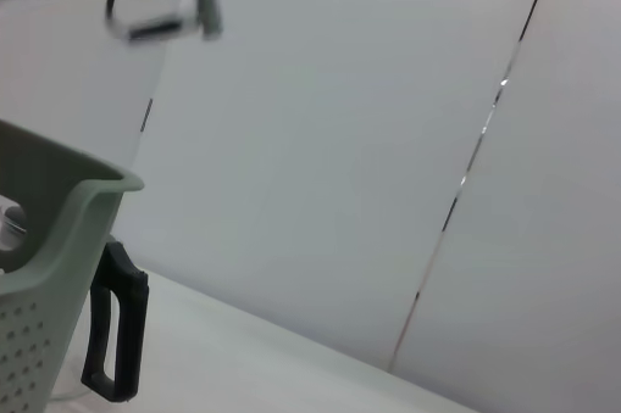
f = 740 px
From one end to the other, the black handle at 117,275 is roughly 11 cm.
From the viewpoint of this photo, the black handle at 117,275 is 50 cm away.
